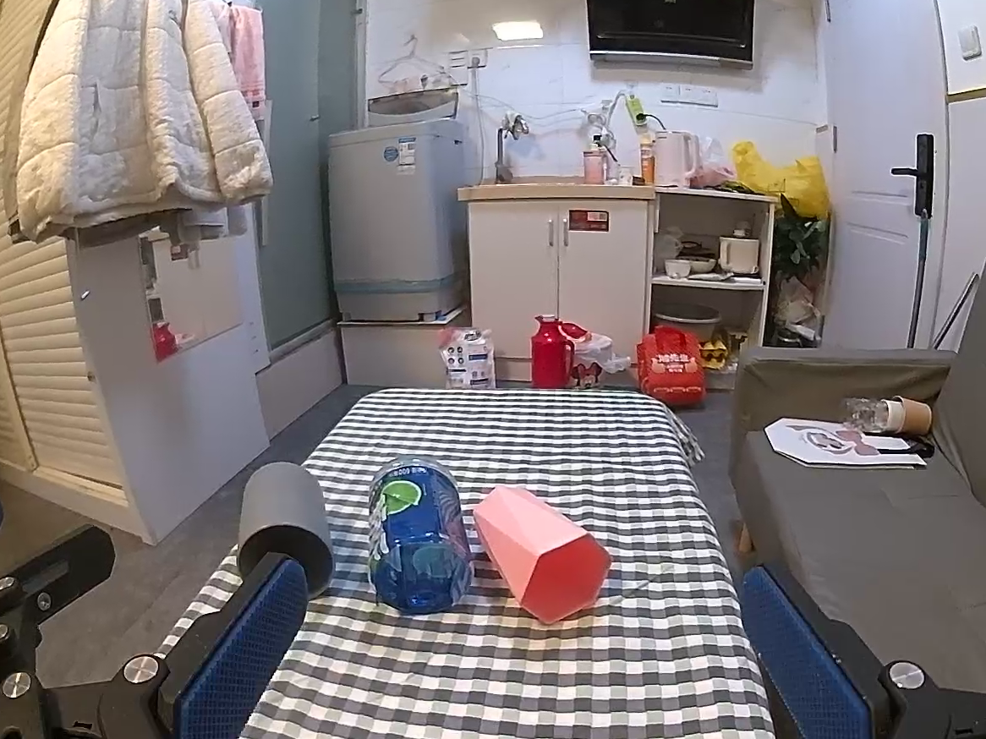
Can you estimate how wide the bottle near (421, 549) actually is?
6.4 cm

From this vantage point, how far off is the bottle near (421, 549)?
31.1 cm

